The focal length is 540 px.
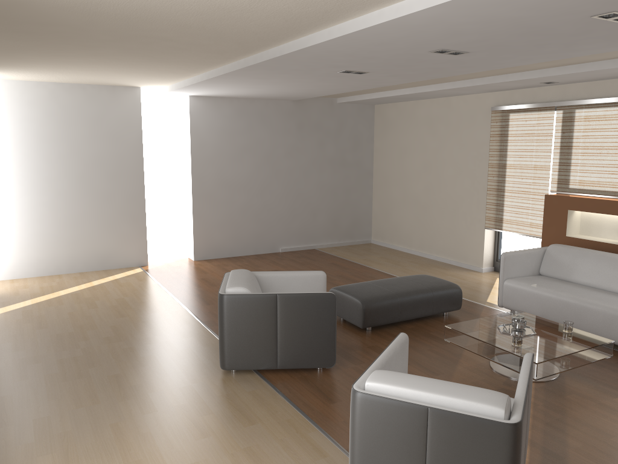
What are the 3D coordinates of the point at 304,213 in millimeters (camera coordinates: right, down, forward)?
(-78, -317, 9205)

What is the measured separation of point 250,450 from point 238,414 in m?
0.45

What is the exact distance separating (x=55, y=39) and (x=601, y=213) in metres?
5.69

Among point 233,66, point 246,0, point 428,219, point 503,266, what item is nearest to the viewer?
point 246,0

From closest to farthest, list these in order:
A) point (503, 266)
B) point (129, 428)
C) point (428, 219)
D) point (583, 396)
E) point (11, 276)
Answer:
1. point (129, 428)
2. point (583, 396)
3. point (503, 266)
4. point (11, 276)
5. point (428, 219)

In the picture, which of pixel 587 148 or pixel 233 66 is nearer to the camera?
pixel 233 66

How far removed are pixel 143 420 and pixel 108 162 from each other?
492 centimetres

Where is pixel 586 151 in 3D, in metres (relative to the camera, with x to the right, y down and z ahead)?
(3.19, -0.92, 6.15)

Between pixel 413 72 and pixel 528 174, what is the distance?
2.44m

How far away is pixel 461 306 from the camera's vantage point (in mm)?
6023

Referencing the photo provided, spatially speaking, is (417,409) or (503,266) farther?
(503,266)

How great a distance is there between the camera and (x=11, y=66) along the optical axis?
564 cm

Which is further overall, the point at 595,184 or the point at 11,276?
the point at 11,276

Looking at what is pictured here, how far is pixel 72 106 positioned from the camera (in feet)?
23.7

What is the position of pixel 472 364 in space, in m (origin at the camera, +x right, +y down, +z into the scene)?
(1.35, 1.09, 4.43)

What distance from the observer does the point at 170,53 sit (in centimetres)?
482

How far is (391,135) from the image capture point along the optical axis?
30.4 ft

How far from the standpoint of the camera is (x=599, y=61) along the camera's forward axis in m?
5.14

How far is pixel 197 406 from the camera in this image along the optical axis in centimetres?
369

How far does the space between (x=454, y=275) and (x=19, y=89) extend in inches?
248

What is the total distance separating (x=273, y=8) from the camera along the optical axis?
10.6 ft

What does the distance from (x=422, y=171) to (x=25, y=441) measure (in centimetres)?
684

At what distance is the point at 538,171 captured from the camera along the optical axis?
22.1 ft
